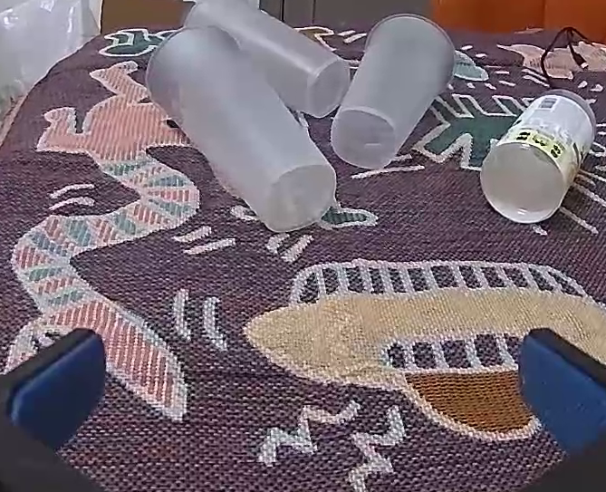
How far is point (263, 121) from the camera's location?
0.439 m

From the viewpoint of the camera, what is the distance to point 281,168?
15.97 inches

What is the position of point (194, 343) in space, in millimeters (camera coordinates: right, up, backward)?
(-55, -50, -338)

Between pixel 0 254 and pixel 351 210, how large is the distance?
233 mm

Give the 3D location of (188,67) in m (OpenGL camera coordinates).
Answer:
(-0.085, 0.130, -0.480)

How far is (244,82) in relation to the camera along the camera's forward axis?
0.468 m

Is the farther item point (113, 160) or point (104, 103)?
point (104, 103)

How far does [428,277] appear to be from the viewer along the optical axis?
399 millimetres

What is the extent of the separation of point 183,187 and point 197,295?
0.118 meters

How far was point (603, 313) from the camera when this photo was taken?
37.6 centimetres

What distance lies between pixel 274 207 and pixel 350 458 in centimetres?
17.5

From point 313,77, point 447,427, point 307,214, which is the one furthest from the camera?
point 313,77

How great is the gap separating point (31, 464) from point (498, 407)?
11.09 inches

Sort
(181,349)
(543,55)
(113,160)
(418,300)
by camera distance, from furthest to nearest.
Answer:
1. (543,55)
2. (113,160)
3. (418,300)
4. (181,349)

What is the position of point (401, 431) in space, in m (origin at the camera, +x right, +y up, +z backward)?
(0.046, -0.087, -0.306)

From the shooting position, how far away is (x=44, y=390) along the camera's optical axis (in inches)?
4.43

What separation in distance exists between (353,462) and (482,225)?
219mm

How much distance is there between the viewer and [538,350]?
129mm

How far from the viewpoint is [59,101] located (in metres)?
0.574

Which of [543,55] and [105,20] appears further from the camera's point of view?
[105,20]

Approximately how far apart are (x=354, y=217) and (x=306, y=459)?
0.652 feet

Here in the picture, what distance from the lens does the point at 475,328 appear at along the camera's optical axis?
1.193 ft

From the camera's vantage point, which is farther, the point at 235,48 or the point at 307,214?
the point at 235,48
